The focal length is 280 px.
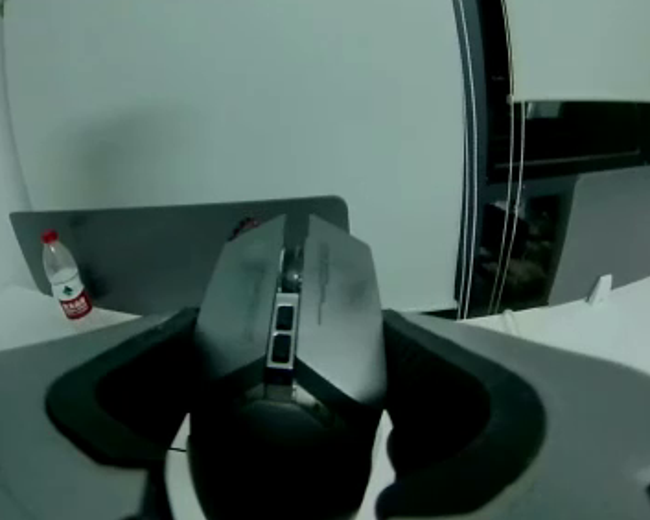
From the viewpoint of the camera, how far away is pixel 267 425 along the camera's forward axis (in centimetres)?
9.1

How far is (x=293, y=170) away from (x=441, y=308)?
0.49m

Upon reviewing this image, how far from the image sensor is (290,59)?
0.42 m

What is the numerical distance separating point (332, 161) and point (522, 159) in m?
0.42

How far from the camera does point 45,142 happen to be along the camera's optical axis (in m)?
0.50

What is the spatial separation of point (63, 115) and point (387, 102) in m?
0.81

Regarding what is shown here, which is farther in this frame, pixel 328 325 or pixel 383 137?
pixel 383 137

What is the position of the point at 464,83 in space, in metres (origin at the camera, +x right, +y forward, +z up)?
(0.286, 0.444, 0.319)

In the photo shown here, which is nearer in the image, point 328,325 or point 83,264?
point 328,325

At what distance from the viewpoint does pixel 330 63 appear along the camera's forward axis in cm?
42.7

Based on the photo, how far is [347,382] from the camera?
0.09m

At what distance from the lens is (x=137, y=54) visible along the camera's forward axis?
40.0cm

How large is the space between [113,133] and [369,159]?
1.957ft

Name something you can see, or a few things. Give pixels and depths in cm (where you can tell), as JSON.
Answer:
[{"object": "dark divider panel", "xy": [157, 231], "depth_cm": 40.0}, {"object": "computer mouse", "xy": [288, 312], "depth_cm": 10.9}, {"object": "water bottle", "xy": [65, 275]}]

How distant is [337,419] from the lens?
0.09m

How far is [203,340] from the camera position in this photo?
0.10 metres

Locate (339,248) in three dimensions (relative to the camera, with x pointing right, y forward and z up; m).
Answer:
(0.006, 0.123, 0.005)

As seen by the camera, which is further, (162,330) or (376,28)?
(376,28)
